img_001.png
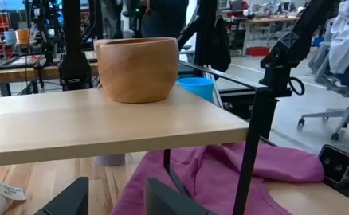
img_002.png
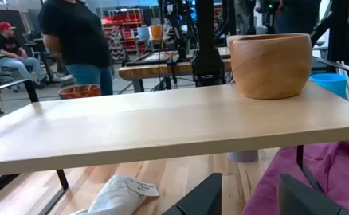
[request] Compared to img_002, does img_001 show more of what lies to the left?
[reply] No.
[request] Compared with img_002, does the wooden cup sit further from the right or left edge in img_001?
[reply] Right.
